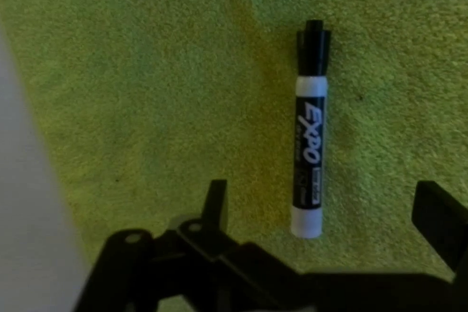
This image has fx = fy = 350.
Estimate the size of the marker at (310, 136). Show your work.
Real span ≈ 12.4 cm
Opposite edges: (307, 238), (314, 20)
Apparent span = sqrt((314 - 307)^2 + (238 - 20)^2) = 218 px
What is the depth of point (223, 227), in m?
0.134
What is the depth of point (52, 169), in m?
0.273
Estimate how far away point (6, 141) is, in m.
0.278
